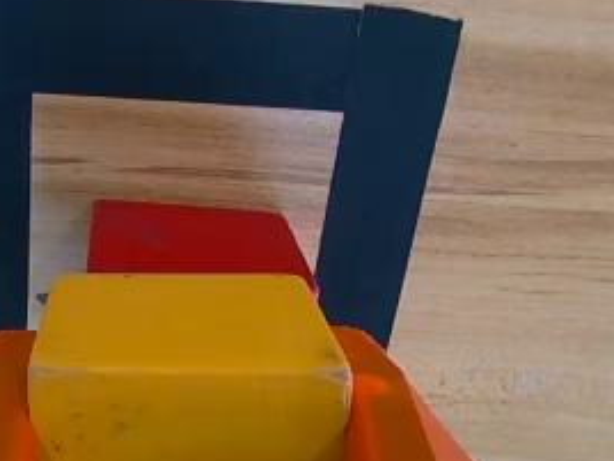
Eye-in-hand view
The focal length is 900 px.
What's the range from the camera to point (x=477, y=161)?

about 19.7 centimeters

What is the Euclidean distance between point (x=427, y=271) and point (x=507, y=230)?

about 1.9 centimeters

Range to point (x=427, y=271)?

about 20.4 centimeters

